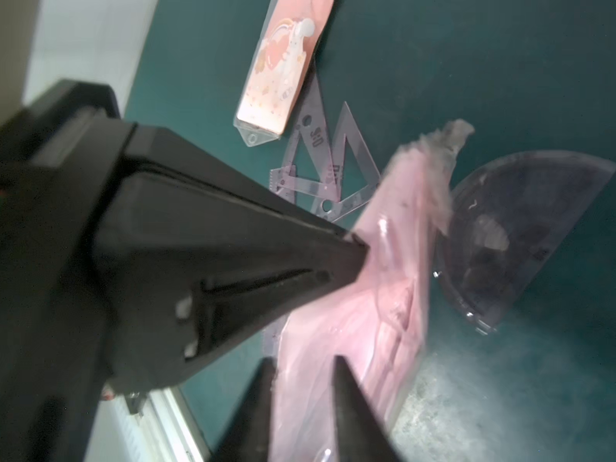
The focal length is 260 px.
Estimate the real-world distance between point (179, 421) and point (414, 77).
39.5 cm
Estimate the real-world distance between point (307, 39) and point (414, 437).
29.5 cm
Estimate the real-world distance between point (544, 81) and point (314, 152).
15.0 cm
